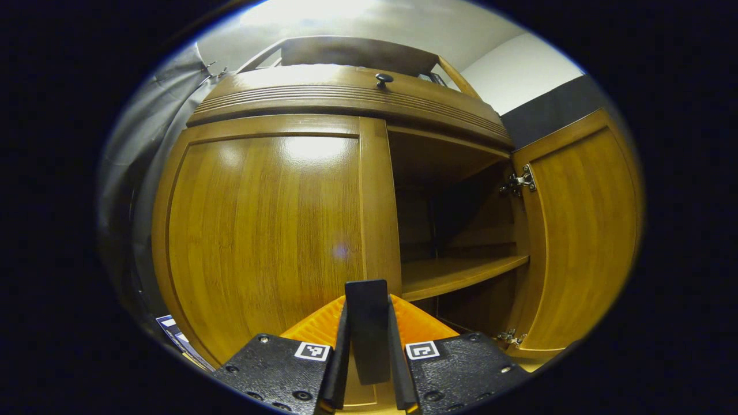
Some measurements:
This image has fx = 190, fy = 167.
Prompt: Give a pixel on the bare shelf, and its distance along the optical axis in centimetres.
Response: 462,270, 24 centimetres

Prompt: Farther one, pixel 511,185 or pixel 387,84?
Response: pixel 511,185

Prompt: Pixel 327,340 and pixel 438,88: which is further from the camera?
Response: pixel 438,88

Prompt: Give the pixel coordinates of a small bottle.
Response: not in frame

